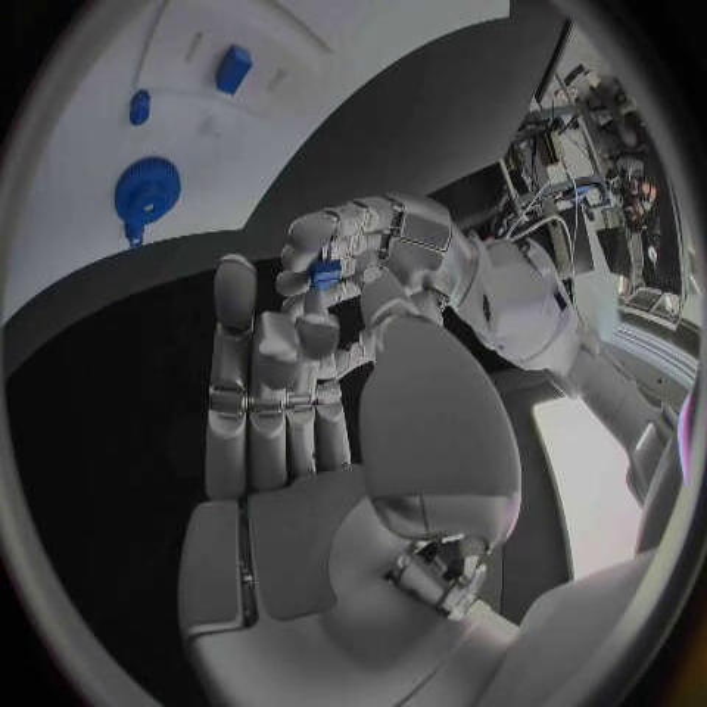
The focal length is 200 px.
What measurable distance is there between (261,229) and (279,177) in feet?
0.39

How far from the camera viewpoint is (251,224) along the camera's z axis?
26.9 centimetres

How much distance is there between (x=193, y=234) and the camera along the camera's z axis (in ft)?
0.64

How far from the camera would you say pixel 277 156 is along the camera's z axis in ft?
0.55

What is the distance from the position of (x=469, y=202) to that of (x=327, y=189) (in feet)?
3.64

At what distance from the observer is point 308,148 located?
178 millimetres

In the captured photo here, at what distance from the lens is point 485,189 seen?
87.0cm

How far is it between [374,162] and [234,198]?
21.9 cm

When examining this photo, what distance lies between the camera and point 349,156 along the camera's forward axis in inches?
9.02

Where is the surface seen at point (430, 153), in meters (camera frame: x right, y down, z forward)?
(0.151, -0.295, 0.280)

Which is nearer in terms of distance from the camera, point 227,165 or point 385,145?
point 227,165

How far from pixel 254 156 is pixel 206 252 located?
17.6 cm

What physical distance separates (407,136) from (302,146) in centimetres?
16.3

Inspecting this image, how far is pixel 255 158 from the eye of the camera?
15.0cm

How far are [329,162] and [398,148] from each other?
118 millimetres

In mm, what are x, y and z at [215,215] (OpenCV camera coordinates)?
(-167, -138, 193)

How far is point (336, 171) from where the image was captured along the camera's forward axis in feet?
0.83

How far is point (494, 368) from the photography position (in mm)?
2831

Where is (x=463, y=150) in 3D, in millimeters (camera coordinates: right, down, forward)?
(232, -331, 286)
